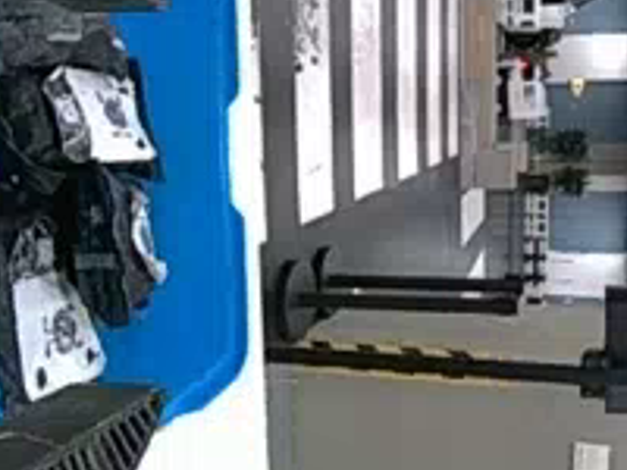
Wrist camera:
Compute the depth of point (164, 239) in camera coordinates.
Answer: Approx. 19.8 in.
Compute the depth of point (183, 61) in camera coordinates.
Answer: Approx. 18.9 in.
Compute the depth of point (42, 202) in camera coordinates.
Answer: Approx. 15.5 in.
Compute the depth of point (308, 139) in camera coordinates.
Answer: Approx. 113.6 in.
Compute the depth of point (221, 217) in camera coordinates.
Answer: Approx. 19.5 in.
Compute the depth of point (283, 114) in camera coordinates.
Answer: Approx. 103.5 in.
